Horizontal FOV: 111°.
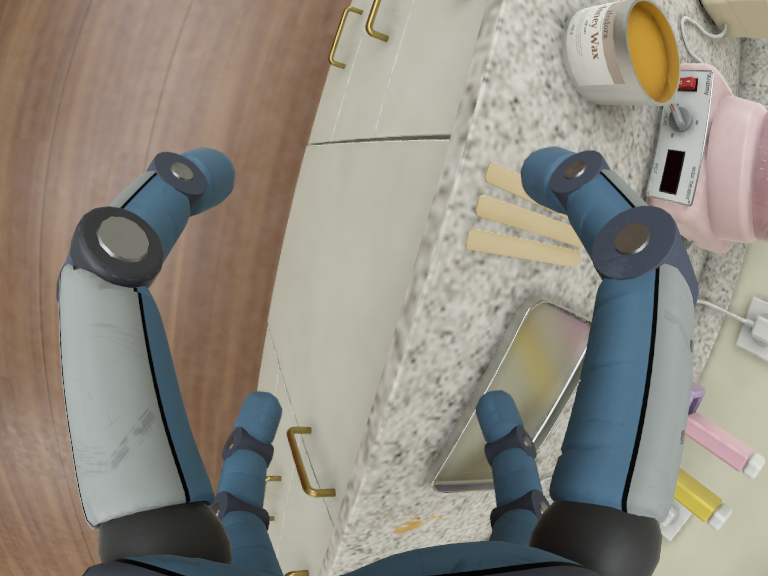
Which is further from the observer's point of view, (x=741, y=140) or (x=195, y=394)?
(x=195, y=394)

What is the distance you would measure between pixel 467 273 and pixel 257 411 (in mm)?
223

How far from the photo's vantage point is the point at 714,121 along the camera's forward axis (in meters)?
0.30

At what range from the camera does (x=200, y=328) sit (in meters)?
1.10

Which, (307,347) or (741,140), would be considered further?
(307,347)

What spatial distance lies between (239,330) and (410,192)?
0.91 meters

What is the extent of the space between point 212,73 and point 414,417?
1.00 m

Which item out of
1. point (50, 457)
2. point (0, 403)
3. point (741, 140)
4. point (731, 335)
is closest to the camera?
point (741, 140)

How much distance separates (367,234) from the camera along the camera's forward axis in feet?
1.63

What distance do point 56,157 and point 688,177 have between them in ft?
4.37

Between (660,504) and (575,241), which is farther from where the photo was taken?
(575,241)

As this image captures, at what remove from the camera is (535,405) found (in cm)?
42.6

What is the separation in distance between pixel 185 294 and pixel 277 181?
42.3 centimetres

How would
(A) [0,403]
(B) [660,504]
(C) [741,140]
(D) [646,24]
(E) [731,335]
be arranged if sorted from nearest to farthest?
(B) [660,504] → (D) [646,24] → (C) [741,140] → (E) [731,335] → (A) [0,403]

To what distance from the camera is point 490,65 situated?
273 millimetres

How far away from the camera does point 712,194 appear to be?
0.33 meters

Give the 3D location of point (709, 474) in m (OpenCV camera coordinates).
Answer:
(0.540, 0.309, 0.444)

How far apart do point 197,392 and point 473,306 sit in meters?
1.11

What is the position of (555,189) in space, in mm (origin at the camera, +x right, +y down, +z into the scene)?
(42, -24, 89)

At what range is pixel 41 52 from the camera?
650 millimetres

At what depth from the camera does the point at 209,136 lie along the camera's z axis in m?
0.94

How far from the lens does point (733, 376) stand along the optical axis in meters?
0.45

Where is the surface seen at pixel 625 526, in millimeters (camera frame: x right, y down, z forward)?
(29, 29, 35)
